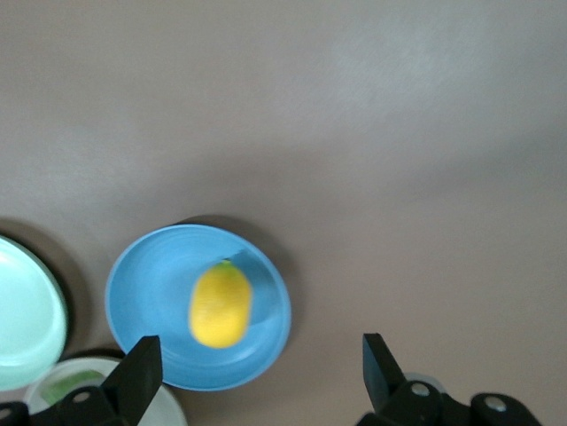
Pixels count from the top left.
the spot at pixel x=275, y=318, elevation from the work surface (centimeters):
1.6
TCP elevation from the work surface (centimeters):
21.6
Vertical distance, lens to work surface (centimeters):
35.9
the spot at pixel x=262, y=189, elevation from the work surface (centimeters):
0.0
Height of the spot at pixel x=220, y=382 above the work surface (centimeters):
2.9
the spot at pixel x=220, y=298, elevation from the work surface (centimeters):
6.4
